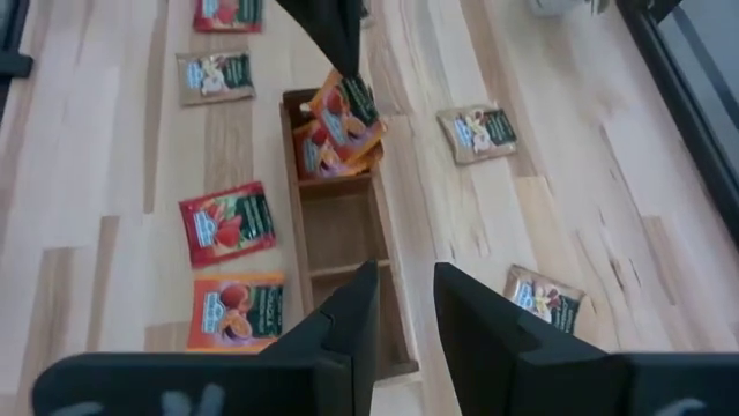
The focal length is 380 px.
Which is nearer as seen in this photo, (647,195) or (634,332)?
(634,332)

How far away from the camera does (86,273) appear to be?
31.5 centimetres

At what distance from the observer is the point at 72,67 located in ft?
1.265

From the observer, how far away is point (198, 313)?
1.025ft

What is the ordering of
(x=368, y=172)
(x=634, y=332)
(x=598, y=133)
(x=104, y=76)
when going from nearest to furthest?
(x=368, y=172) < (x=634, y=332) < (x=104, y=76) < (x=598, y=133)

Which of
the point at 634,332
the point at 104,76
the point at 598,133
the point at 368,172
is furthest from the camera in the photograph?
the point at 598,133

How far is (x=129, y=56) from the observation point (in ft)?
1.307

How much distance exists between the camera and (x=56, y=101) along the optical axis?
370 mm

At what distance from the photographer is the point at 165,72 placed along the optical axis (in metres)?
0.396

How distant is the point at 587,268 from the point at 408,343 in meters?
0.199

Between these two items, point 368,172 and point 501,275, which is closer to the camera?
point 368,172

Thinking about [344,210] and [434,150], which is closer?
[344,210]

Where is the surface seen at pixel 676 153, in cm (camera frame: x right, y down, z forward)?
(35.0, -6.6, 42.6)

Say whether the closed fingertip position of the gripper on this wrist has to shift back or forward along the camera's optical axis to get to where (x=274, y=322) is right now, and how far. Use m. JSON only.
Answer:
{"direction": "forward", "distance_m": 0.207}

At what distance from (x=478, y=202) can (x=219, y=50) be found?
0.323m

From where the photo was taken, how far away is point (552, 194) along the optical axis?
0.391 m

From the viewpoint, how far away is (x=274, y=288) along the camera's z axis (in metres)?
0.326

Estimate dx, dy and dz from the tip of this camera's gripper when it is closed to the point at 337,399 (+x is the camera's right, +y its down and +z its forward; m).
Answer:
(-0.015, 0.006, -0.060)

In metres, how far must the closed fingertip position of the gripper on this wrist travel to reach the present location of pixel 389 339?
0.222

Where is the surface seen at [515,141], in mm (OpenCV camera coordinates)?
(157, -75, 407)

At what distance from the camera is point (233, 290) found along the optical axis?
323mm

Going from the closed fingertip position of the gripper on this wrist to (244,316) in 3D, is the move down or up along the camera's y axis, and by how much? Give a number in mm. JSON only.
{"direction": "down", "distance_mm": 70}

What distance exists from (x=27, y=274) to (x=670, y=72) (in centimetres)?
69.8

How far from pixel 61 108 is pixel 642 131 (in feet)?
2.050

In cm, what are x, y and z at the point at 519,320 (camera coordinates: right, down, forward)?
(2.8, 2.0, 7.0)

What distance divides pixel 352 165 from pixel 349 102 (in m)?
0.053

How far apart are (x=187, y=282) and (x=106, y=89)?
0.739 ft
